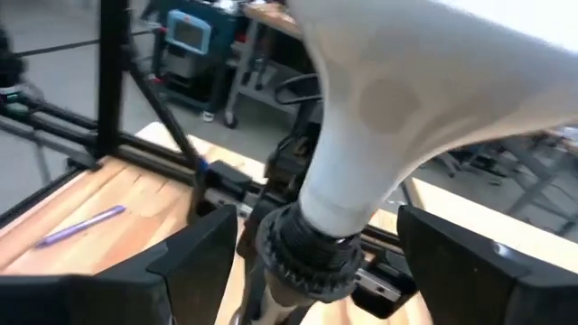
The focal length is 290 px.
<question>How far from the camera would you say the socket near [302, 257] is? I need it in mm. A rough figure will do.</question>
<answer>about 131 mm</answer>
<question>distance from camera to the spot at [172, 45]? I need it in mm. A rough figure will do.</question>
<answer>about 2203 mm</answer>
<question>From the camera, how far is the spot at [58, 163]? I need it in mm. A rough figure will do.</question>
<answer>about 537 mm</answer>
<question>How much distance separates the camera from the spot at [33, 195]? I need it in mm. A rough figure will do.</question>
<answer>about 460 mm</answer>
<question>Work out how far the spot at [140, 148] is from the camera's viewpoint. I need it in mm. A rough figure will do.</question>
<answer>about 629 mm</answer>
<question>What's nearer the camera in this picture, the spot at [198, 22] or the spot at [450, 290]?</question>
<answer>the spot at [450, 290]</answer>
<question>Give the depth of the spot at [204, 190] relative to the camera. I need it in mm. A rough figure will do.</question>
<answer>about 240 mm</answer>
